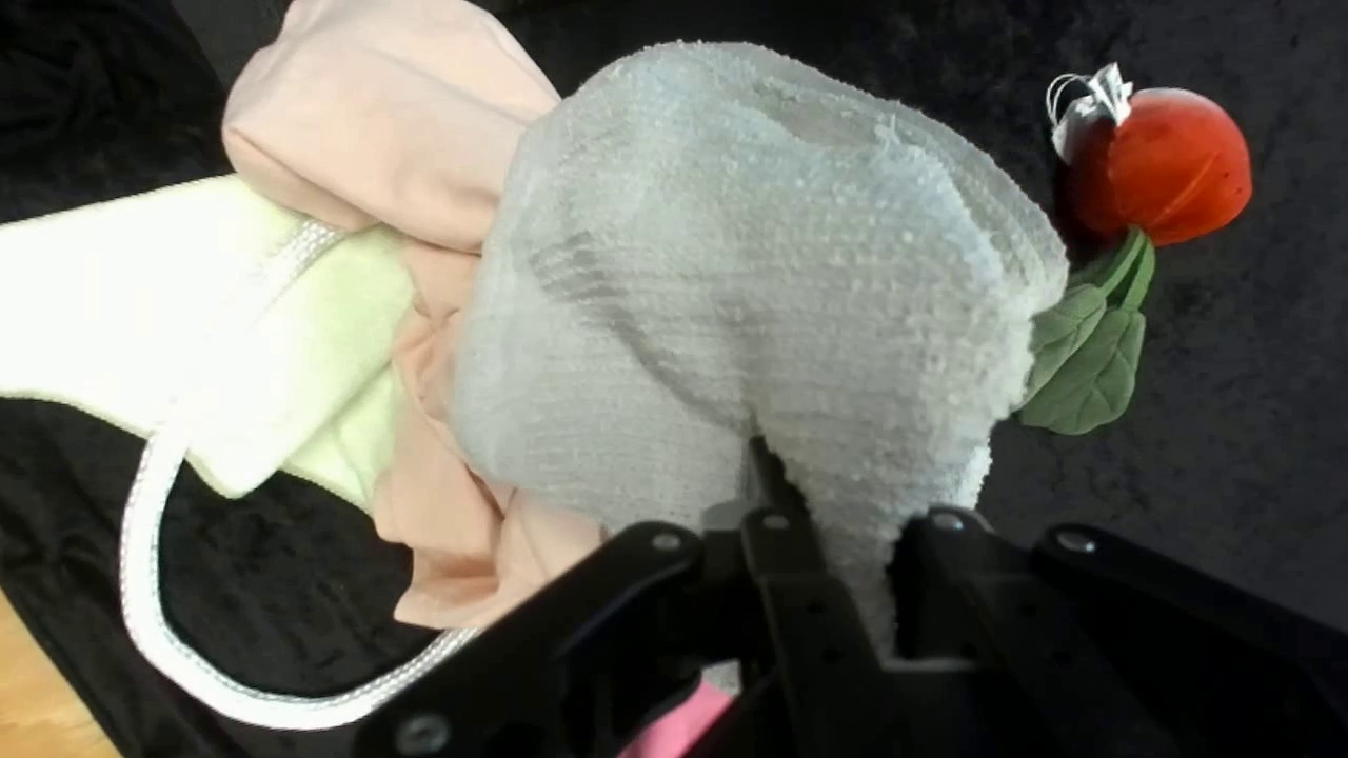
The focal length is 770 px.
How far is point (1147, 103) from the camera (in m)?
0.379
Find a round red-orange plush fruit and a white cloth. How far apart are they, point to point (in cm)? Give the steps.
Round red-orange plush fruit: at (1158, 175), depth ≈ 37.0 cm
White cloth: at (774, 266), depth ≈ 14.6 cm
Gap in the image plane ≈ 22.6 cm
Depth gap = 37.0 - 14.6 = 22.4 cm
Straight-line distance = √(gap in the image plane² + depth gap²) = √(22.6² + 22.4²) = 31.8 cm
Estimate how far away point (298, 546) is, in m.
0.353
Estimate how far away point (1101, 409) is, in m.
0.431
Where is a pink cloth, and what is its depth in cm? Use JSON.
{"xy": [395, 91], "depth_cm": 30.3}
